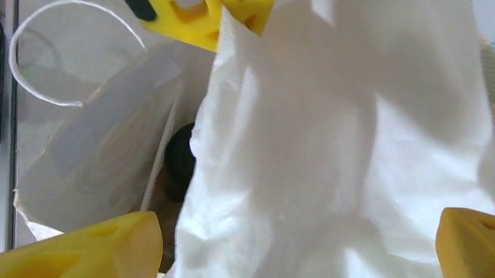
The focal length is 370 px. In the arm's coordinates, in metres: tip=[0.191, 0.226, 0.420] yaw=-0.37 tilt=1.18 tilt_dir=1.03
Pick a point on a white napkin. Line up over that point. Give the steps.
White napkin: pixel (344, 122)
Spot straight below the gripper: (273, 254)
Error right in the image ~ 0.021 m
Error up in the image ~ 0.043 m
Image right, in the arm's axes = (cos(yaw), sin(yaw)) = (cos(-0.37), sin(-0.37)) = (0.932, -0.362)
Image up, in the arm's axes = (-sin(yaw), cos(yaw)) = (0.362, 0.932)
Move = error right * image right + error up * image up = 0.021 * (0.932, -0.362) + 0.043 * (0.362, 0.932) = (0.035, 0.032) m
Goal = tip + move = (0.191, 0.226) + (0.035, 0.032) = (0.226, 0.258) m
Distance to move = sqrt(0.035**2 + 0.032**2) = 0.047 m
Already lined up (within 0.02 m)? 0.047 >= 0.02, so no
